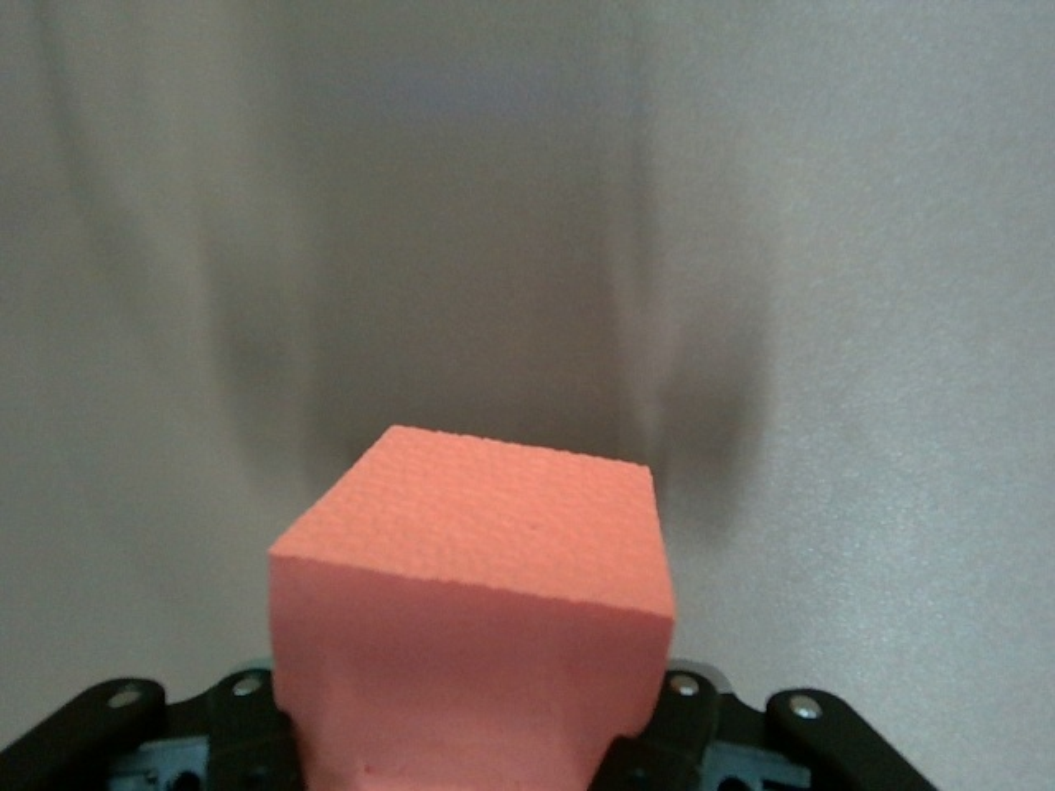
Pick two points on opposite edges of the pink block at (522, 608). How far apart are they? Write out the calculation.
Actual size ~ 5.9 cm
Endpoints: (271, 608), (673, 608)
Apparent size = 673 - 271 = 402 px
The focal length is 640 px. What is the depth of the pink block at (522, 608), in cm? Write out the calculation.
Distance from the camera = focal length * actual size / apparent size = 640 * 5.9 / 402 = 9.4 cm
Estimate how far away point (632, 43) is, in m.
0.139
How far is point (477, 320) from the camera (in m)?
0.164
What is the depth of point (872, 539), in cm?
15.2
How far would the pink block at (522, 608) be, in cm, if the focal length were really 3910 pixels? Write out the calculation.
Distance from the camera = focal length * actual size / apparent size = 3910 * 5.9 / 402 = 57.4 cm
